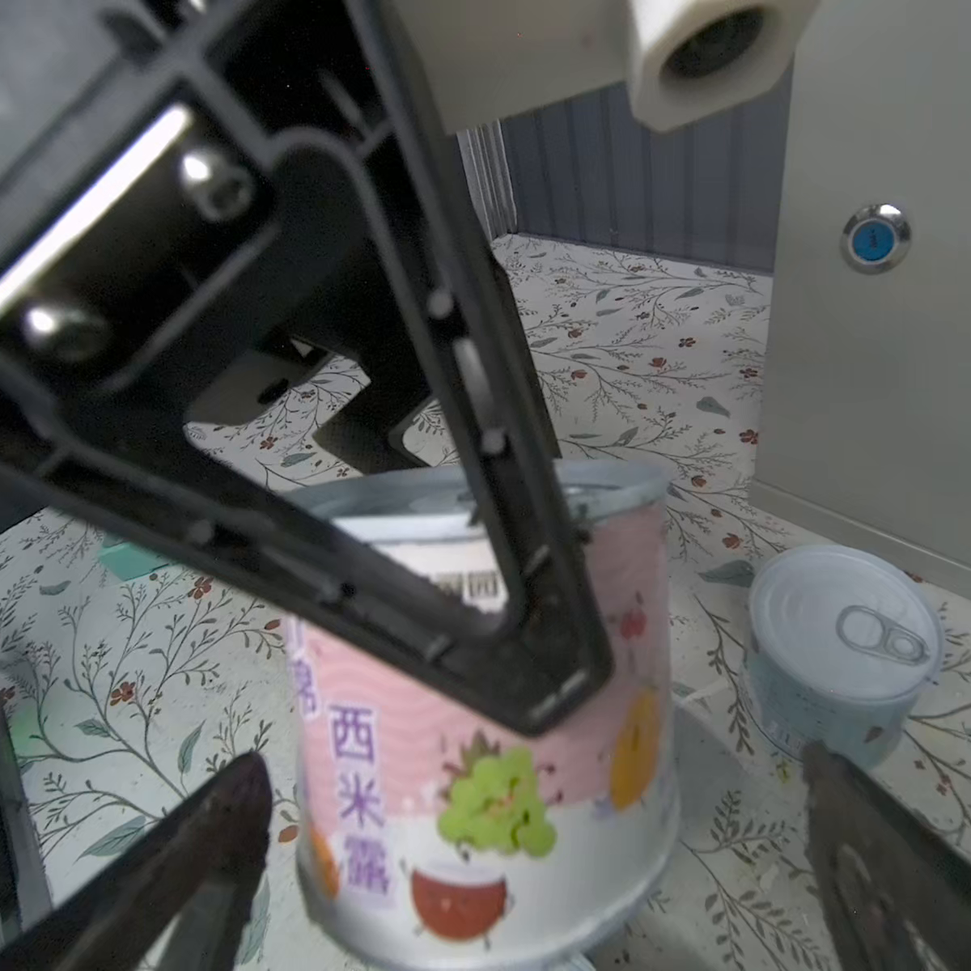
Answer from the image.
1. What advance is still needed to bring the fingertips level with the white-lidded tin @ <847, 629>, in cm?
approximately 11.6 cm
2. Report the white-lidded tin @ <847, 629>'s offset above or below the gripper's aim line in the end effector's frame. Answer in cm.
down 7.2 cm
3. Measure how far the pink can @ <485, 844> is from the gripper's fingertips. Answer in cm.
approximately 2.2 cm
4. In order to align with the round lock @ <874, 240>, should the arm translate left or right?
right
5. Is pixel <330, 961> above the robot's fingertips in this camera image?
no
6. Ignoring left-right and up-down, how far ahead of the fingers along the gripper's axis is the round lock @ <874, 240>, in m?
approximately 0.181 m
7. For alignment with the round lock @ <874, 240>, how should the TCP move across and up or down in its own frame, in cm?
right 14.2 cm and up 6.6 cm
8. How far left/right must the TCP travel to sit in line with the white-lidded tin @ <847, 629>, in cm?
right 13.3 cm
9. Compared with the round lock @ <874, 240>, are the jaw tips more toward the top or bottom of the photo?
bottom
